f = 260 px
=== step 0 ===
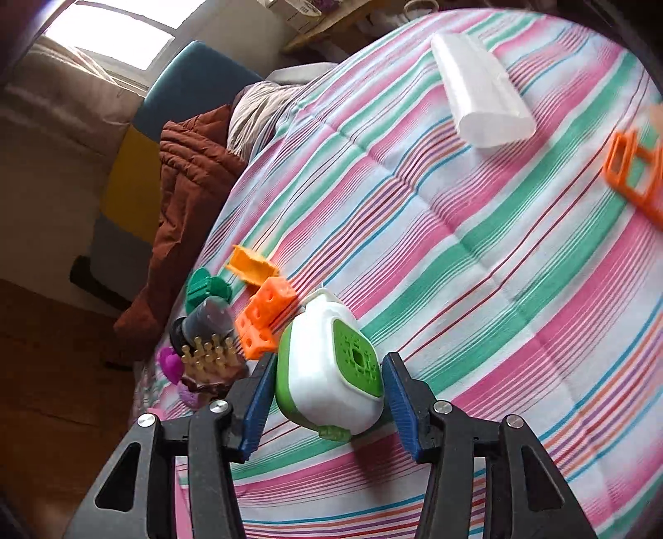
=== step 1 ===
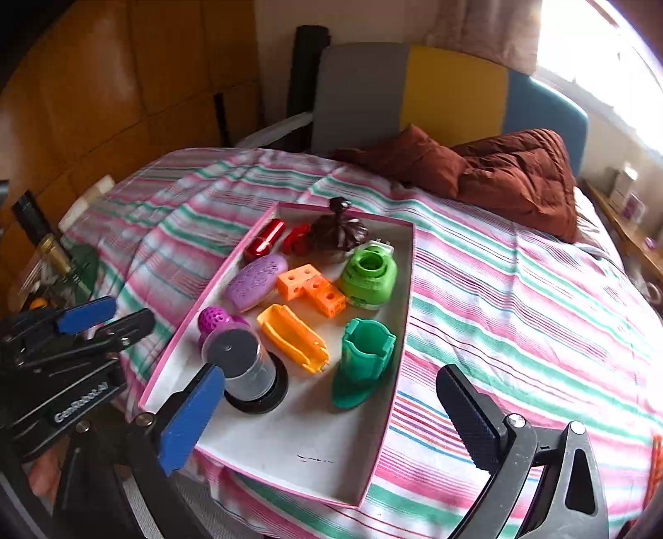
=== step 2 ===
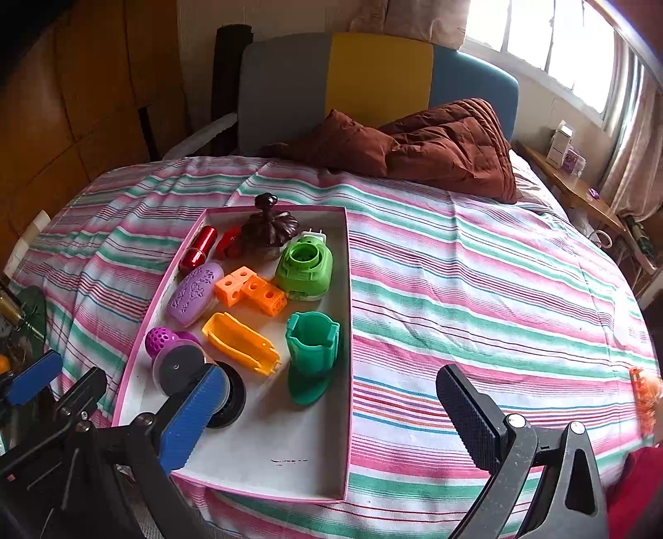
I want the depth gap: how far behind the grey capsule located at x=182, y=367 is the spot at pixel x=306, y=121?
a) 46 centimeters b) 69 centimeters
b) 69 centimeters
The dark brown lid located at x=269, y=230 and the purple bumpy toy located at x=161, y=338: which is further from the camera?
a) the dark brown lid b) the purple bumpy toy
a) the dark brown lid
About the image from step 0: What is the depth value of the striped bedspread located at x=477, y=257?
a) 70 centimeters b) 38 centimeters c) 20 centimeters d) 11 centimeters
d) 11 centimeters
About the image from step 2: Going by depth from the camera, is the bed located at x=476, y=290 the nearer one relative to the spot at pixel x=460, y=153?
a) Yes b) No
a) Yes
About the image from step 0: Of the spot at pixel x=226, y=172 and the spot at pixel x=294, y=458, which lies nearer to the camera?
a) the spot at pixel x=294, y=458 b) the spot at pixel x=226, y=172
a) the spot at pixel x=294, y=458
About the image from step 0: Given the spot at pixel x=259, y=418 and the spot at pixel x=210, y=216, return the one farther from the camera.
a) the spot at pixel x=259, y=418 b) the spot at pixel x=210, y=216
b) the spot at pixel x=210, y=216
